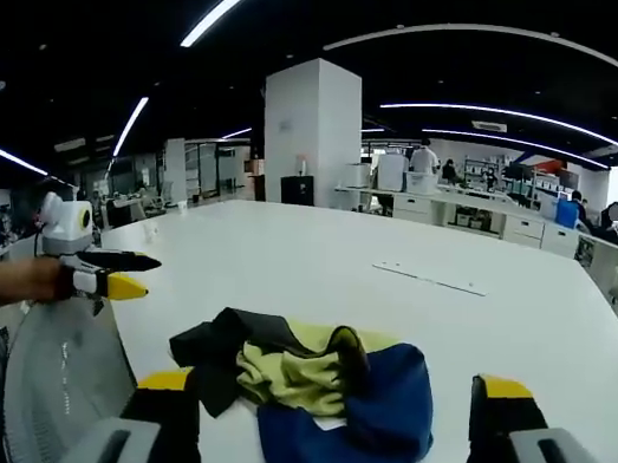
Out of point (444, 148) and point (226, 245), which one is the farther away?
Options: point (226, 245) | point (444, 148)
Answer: point (444, 148)
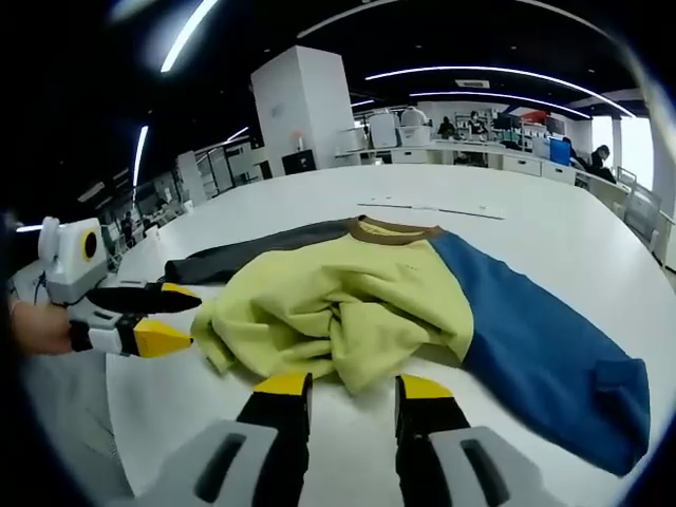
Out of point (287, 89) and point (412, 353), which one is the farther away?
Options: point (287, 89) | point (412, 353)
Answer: point (287, 89)
